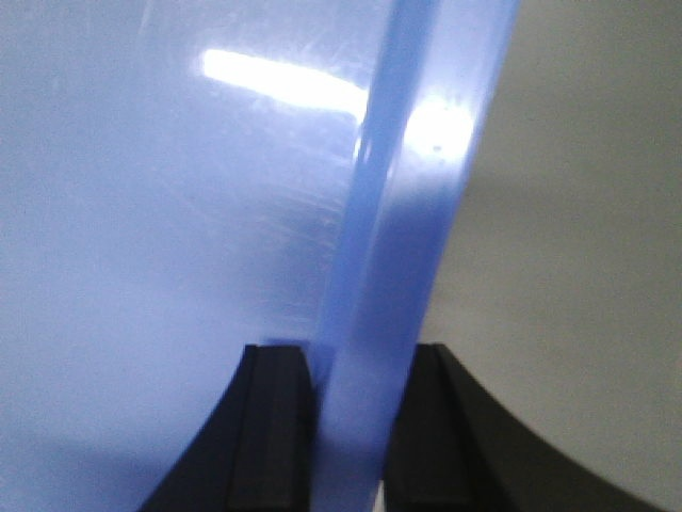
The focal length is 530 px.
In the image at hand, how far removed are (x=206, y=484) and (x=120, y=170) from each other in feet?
0.319

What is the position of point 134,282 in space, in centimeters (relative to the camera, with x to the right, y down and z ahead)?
(-5.7, 1.2, 14.6)

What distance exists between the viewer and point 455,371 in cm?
9.5

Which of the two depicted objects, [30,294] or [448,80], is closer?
[448,80]

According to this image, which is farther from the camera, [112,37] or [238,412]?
[112,37]

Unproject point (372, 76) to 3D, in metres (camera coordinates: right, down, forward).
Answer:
(0.008, -0.041, 0.133)

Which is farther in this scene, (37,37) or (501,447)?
(37,37)

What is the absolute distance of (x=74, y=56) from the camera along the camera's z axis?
0.136 metres

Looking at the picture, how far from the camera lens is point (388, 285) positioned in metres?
0.088

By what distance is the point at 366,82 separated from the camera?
0.134 m

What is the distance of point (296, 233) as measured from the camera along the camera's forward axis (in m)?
0.145

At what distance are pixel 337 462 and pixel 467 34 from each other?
0.242 ft

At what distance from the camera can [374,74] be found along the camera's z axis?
0.436ft

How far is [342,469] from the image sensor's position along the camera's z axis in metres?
0.092

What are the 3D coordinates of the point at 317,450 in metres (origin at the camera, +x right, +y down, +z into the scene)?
(-0.004, 0.038, 0.094)

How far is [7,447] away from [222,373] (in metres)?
0.064

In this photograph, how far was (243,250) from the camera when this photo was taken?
146 mm

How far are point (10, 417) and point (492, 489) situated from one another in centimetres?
14.4

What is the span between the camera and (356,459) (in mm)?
90

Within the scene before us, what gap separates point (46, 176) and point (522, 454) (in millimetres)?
133

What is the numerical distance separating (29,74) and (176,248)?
0.192 feet
